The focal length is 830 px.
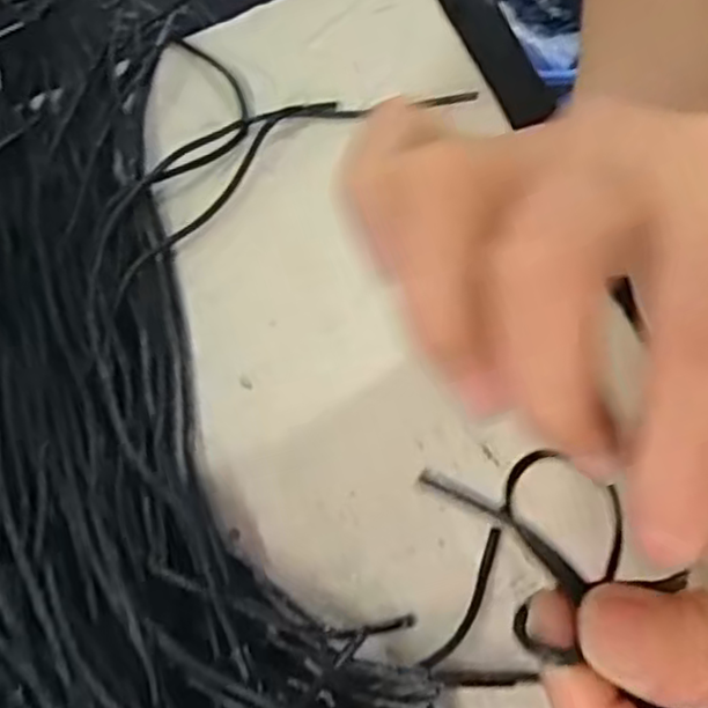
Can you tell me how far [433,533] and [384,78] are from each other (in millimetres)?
159

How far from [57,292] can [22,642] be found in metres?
0.100

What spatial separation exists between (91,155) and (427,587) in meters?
0.179

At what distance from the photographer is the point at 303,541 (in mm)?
249

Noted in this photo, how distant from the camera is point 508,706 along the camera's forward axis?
0.229 m

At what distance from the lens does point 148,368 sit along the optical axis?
0.262 metres

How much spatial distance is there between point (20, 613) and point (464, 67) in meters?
0.215

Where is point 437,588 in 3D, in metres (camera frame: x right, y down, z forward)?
(0.025, 0.065, 0.238)

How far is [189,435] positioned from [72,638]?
0.063 m

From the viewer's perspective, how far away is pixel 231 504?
10.05 inches

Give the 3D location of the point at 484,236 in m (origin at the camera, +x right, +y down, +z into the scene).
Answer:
(0.022, -0.020, 0.134)

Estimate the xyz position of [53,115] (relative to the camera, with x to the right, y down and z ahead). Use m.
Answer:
(-0.104, -0.086, 0.304)

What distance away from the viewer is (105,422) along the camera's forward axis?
10.00 inches

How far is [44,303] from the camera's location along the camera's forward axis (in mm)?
265

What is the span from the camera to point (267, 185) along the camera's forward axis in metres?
0.282

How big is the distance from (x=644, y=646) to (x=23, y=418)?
0.596ft

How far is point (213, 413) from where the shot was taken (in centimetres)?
26.4

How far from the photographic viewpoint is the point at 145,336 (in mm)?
265
